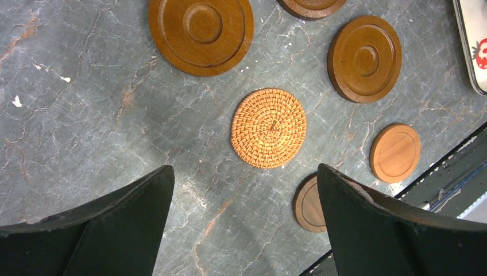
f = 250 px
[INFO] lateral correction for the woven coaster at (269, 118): right
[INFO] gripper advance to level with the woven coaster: 13.0 cm
